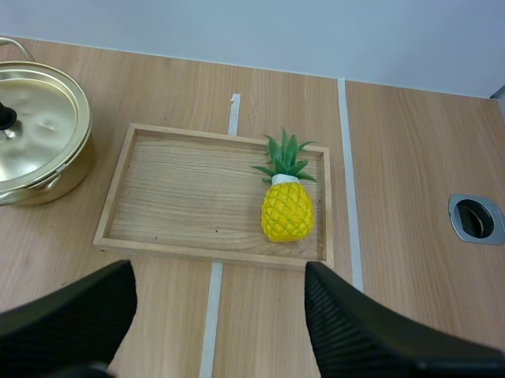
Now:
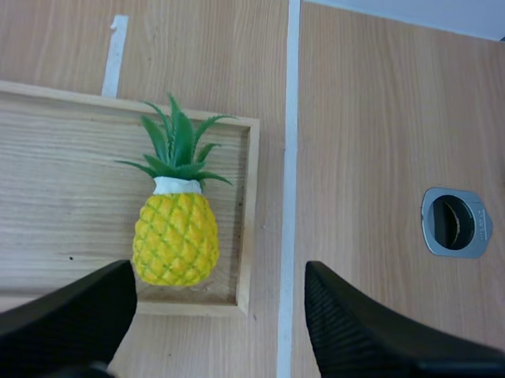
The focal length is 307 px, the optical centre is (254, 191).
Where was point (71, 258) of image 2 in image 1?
[216, 231]
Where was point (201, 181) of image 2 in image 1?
[298, 181]
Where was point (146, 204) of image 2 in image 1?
[270, 190]
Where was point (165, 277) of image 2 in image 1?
[287, 227]
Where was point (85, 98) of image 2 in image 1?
[224, 136]
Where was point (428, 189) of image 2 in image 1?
[451, 195]
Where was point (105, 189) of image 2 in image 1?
[234, 190]
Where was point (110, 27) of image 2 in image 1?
[230, 100]
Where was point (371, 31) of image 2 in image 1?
[394, 96]
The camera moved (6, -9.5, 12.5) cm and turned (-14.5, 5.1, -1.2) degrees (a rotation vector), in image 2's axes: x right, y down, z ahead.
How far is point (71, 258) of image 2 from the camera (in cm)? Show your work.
Same point in image 1: (216, 231)
Lens distortion: small
Corrected for the turn = (216, 231) rotated by (14.5, -5.1, 1.2) degrees = (188, 152)
Shift in x = 188 - 71 = 117 px
Pixels from centre = 188 - 254 = -66 px
Depth = (focal length * move right - pixels from centre * move ahead) / shift = (307 * 6 - (-66) * 12.5) / 117 = (1842 - (-825)) / 117 = 2667 / 117 = 22.8 cm
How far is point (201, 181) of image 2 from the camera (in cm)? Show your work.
Same point in image 1: (298, 181)
Lens distortion: small
Corrected for the turn = (298, 181) rotated by (14.5, -5.1, 1.2) degrees = (273, 102)
Shift in y = 102 - 181 = -79 px
Pixels from centre = 102 - 191 = -89 px
Depth = (focal length * move down - pixels from centre * move ahead) / shift = (307 * (-9.5) - (-89) * 12.5) / (-79) = (-2916.5 - (-1112.5)) / (-79) = -1804 / (-79) = 22.8 cm
